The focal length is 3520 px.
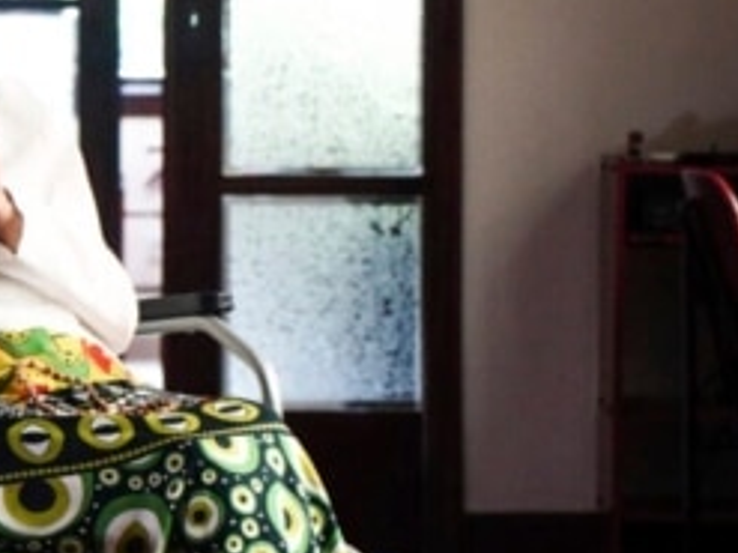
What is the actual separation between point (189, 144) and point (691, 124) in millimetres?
1037

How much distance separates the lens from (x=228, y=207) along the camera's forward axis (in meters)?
7.34

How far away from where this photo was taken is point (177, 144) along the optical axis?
7.31 metres

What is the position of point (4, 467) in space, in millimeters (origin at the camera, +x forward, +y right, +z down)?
(3449, -358, 188)

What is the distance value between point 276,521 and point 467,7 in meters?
3.98

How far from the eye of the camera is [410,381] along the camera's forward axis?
740cm

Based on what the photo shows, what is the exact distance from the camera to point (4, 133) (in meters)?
4.01

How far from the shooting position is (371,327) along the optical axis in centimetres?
738

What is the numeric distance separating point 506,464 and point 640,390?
337 millimetres

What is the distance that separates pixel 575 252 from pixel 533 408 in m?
0.33

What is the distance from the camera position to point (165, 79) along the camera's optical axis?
7315 mm

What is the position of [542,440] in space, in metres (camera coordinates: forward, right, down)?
(7.35, 0.36, 0.34)

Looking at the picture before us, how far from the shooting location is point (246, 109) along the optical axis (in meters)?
7.33

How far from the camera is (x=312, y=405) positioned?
7.39 metres

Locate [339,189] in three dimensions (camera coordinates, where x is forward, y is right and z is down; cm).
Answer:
(733, -6, -18)

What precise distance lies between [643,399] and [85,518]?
3.80 meters

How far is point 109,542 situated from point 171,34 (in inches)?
155

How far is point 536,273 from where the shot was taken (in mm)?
7321
